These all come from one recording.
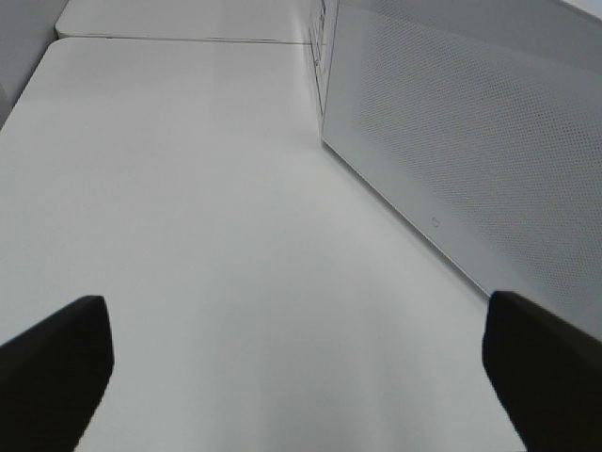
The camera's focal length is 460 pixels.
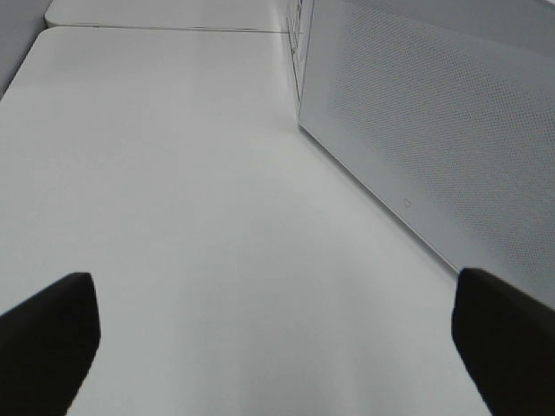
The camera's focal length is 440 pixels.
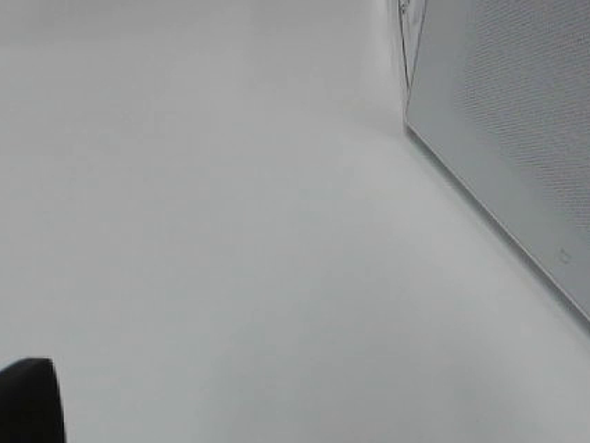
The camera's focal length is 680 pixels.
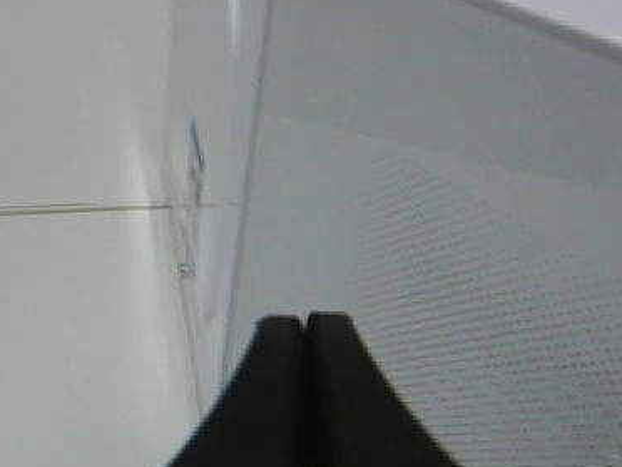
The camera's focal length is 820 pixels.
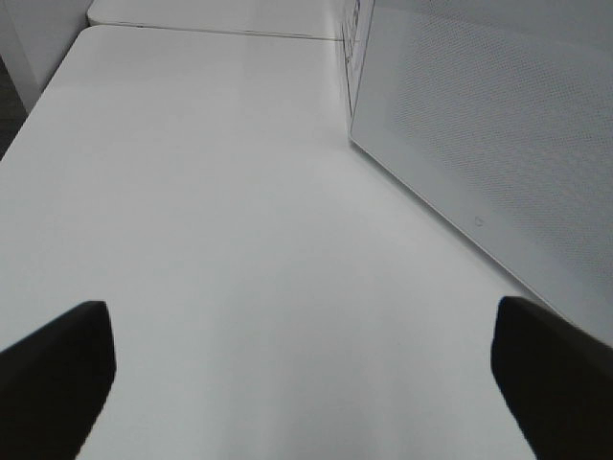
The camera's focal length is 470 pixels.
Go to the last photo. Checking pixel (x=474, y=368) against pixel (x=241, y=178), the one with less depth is pixel (x=474, y=368).
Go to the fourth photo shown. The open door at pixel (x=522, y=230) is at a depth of 17.0 cm.
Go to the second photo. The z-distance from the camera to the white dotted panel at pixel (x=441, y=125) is 34.5 cm.
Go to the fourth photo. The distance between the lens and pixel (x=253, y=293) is 24.2 cm.
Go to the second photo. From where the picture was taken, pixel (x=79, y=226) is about 41.4 cm away.
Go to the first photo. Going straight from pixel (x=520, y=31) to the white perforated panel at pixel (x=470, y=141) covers 8.6 cm.
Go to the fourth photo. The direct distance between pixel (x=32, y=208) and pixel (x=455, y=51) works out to 38.1 cm.
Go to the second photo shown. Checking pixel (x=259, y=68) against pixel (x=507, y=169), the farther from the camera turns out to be pixel (x=259, y=68).
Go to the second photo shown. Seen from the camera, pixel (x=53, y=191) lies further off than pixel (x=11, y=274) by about 6.1 cm.
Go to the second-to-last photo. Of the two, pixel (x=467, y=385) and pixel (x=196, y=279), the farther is pixel (x=196, y=279).
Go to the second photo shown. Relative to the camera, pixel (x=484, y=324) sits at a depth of 10.8 cm.
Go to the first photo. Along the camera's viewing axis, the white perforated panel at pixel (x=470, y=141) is 34.8 cm out.
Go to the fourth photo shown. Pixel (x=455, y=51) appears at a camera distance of 16.9 cm.
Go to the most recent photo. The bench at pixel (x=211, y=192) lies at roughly 47.2 cm from the camera.
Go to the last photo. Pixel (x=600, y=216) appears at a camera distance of 29.2 cm.
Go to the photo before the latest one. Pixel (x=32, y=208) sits 49.4 cm from the camera.
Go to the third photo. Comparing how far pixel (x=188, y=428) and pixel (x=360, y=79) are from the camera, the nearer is pixel (x=188, y=428).
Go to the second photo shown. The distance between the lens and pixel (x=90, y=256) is 39.3 cm.
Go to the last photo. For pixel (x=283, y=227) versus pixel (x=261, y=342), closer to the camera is pixel (x=261, y=342).
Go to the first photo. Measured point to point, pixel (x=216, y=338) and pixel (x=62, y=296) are 13.2 cm apart.
